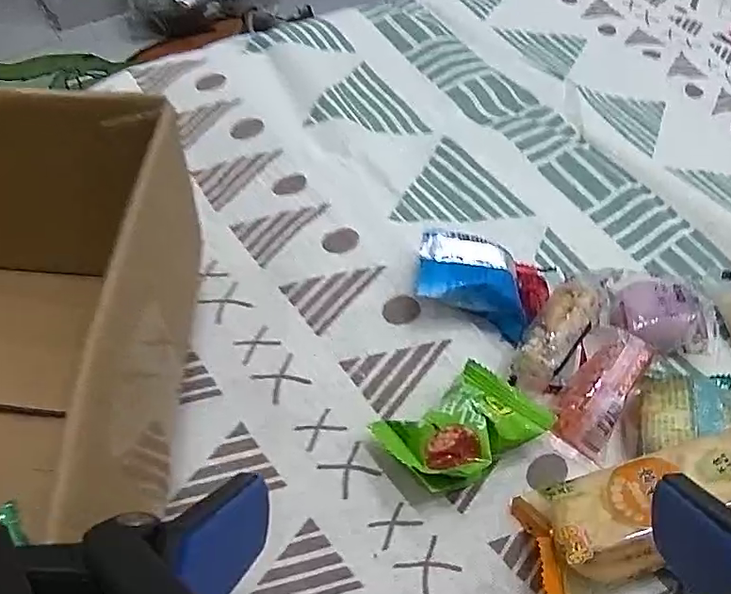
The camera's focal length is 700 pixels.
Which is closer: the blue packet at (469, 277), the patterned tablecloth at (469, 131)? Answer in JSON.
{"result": "blue packet"}
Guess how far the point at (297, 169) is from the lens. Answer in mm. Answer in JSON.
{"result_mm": 349}
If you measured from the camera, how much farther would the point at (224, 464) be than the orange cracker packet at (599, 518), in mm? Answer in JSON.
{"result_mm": 33}
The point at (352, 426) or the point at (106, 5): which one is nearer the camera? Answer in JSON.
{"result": "point at (352, 426)"}
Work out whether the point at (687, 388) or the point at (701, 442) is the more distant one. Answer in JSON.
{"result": "point at (687, 388)"}
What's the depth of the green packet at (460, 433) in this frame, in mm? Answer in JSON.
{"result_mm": 238}
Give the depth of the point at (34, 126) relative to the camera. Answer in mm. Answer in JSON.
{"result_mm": 233}
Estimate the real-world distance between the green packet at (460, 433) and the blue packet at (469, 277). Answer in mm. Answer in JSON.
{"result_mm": 73}
